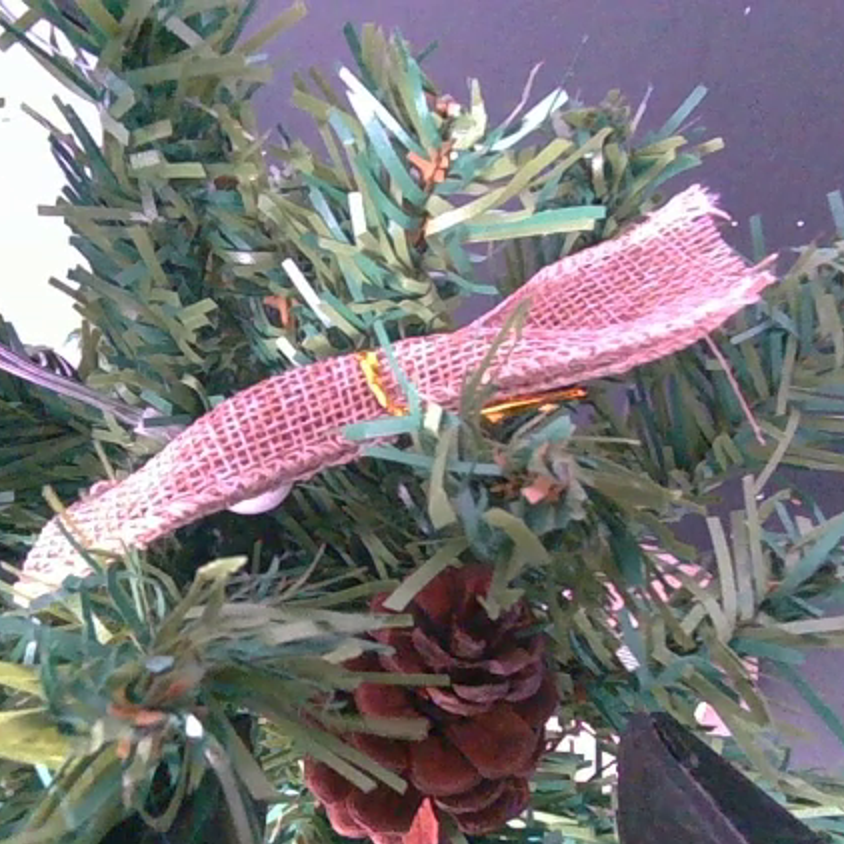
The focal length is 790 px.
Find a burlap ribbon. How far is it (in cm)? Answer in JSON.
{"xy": [629, 301], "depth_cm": 11.7}
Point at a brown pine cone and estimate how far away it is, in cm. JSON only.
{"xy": [477, 759], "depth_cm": 9.5}
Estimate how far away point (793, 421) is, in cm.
13.5
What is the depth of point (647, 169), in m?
0.12
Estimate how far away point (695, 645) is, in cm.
10.2
